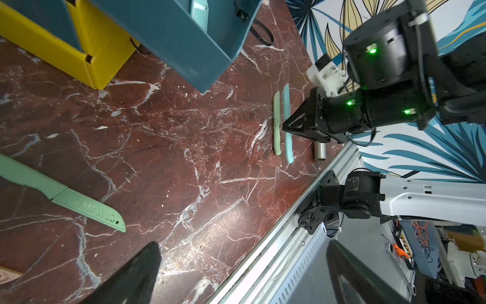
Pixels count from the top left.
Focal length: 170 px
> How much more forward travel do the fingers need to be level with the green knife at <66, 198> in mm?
98 millimeters
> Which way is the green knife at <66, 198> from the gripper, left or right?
Left
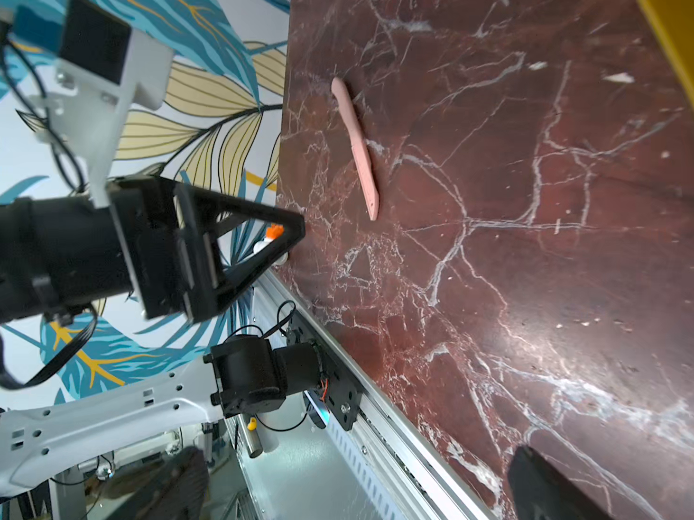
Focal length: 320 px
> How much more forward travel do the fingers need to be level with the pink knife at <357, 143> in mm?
323 millimeters
